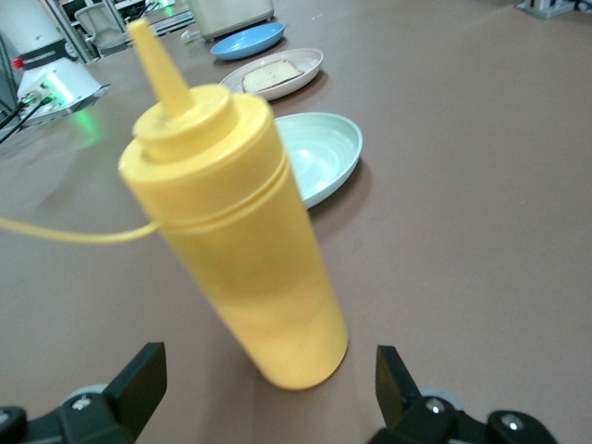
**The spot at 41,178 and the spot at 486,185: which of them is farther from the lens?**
the spot at 41,178

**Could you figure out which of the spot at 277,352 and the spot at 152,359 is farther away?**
the spot at 277,352

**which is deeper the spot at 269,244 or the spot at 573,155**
the spot at 573,155

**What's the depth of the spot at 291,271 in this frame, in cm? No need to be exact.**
approximately 16cm

